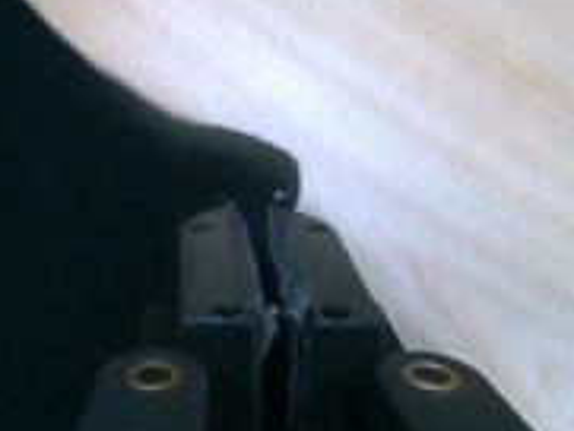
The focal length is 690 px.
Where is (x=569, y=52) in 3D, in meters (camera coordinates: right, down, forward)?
(0.063, -0.037, 0.170)

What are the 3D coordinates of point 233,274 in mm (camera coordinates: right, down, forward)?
(-7, 7, 87)

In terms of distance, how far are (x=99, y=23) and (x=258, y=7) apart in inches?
1.54

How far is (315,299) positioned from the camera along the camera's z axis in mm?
81

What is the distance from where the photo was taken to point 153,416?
0.211 feet

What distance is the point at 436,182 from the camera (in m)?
0.15

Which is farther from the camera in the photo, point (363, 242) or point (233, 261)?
point (363, 242)

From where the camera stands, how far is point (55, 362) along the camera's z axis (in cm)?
11.1

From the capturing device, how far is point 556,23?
0.567 ft

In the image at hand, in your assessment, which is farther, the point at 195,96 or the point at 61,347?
the point at 195,96

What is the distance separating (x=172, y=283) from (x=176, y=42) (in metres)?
0.07

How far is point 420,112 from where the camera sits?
16.0 cm

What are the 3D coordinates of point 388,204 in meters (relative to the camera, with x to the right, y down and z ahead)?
(0.020, -0.002, 0.150)

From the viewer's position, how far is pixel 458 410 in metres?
0.07

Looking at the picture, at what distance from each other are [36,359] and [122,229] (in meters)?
0.03

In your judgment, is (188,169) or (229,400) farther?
(188,169)

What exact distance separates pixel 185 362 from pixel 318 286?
0.02m

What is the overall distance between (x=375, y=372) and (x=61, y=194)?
82 millimetres

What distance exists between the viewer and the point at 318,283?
85 millimetres

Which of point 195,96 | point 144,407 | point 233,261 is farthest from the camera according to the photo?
point 195,96

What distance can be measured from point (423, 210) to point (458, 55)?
0.04 metres

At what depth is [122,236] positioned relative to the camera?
0.13 m

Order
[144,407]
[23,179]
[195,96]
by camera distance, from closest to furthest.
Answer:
[144,407]
[23,179]
[195,96]
